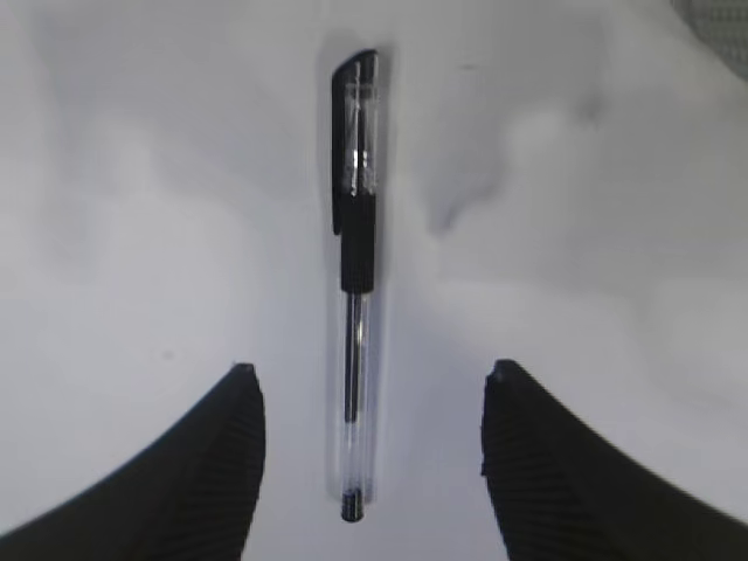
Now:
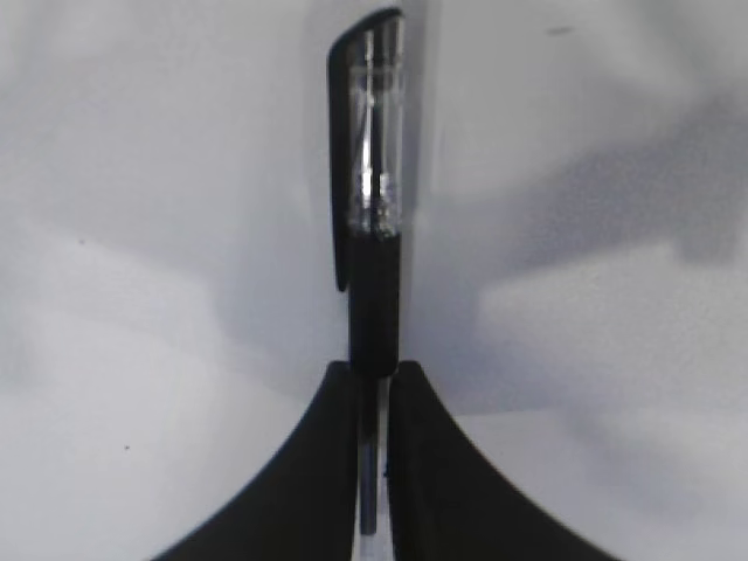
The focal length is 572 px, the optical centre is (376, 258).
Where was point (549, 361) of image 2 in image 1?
[474, 289]
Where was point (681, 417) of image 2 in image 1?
[564, 331]
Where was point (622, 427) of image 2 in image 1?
[525, 338]
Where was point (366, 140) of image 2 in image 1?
[355, 131]
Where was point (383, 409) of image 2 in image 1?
[362, 322]
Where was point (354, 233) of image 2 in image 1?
[346, 190]
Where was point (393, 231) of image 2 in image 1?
[371, 191]
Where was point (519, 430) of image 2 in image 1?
[455, 342]
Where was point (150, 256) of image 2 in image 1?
[207, 211]
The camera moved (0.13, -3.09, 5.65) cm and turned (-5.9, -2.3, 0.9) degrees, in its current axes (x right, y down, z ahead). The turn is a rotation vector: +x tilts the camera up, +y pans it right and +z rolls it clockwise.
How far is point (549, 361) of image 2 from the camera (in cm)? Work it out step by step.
Match in image 1: (474, 289)
Lens distortion: small
Corrected for the turn = (474, 289) rotated by (5.9, 2.3, -0.9) degrees = (498, 228)
Shift in y = 228 - 361 = -133 px
Pixels from centre = 228 - 258 = -30 px
Depth = (focal length * move down - pixels from centre * move ahead) / shift = (572 * (-3.09) - (-30) * 5.65) / (-133) = (-1767.48 - (-169.5)) / (-133) = -1597.98 / (-133) = 12.0 cm
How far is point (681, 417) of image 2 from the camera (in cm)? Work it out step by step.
Match in image 1: (564, 331)
Lens distortion: small
Corrected for the turn = (564, 331) rotated by (5.9, 2.3, -0.9) degrees = (589, 269)
Shift in y = 269 - 417 = -148 px
Pixels from centre = 269 - 258 = 11 px
Depth = (focal length * move down - pixels from centre * move ahead) / shift = (572 * (-3.09) - 11 * 5.65) / (-148) = (-1767.48 - 62.15) / (-148) = -1829.63 / (-148) = 12.4 cm
